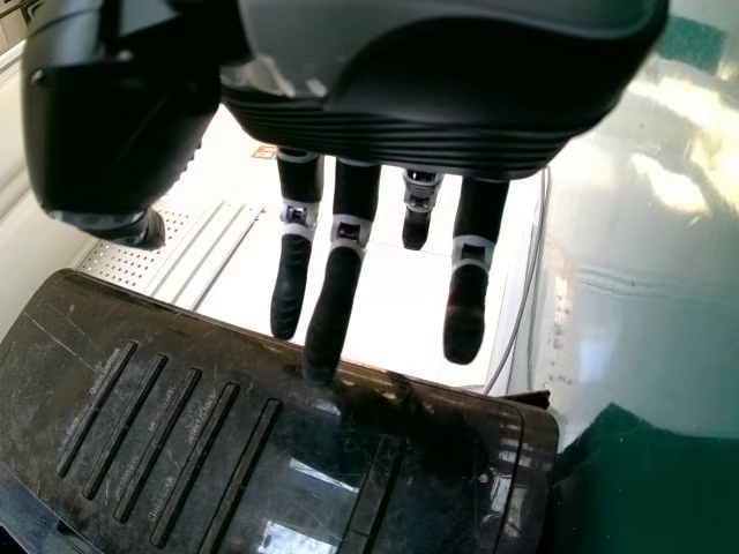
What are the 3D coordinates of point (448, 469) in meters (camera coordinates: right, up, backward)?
(0.019, -0.064, -0.112)

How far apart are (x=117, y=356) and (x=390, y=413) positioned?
115 mm

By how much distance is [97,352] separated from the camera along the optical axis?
0.493 ft

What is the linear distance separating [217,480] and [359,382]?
0.058 m

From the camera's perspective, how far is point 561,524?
102 millimetres

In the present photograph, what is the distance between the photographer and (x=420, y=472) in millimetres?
112

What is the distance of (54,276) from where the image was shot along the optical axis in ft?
0.592

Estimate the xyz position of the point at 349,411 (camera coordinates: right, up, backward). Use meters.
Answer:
(-0.011, -0.052, -0.128)

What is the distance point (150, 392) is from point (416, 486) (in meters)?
0.102

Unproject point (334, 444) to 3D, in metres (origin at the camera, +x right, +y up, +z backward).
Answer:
(-0.016, -0.061, -0.122)

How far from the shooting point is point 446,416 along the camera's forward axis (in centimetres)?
12.3

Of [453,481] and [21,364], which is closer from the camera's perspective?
[453,481]

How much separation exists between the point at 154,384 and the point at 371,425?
0.085 m

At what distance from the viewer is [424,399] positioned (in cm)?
12.8

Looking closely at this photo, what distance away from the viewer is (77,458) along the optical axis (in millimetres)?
119

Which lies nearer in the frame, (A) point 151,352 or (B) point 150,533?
(B) point 150,533

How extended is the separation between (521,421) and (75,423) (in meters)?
0.164

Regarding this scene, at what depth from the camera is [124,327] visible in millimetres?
159

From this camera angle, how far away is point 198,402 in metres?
0.135
